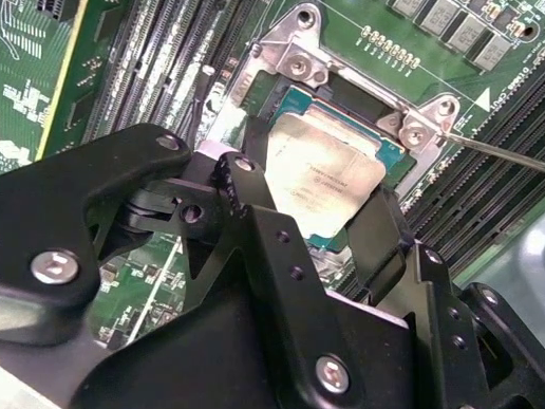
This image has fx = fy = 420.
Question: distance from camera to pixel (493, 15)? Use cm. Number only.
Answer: 12.3

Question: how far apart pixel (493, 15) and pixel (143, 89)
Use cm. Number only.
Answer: 11.5

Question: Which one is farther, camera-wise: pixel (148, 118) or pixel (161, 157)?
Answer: pixel (148, 118)

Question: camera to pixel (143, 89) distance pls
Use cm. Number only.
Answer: 14.4

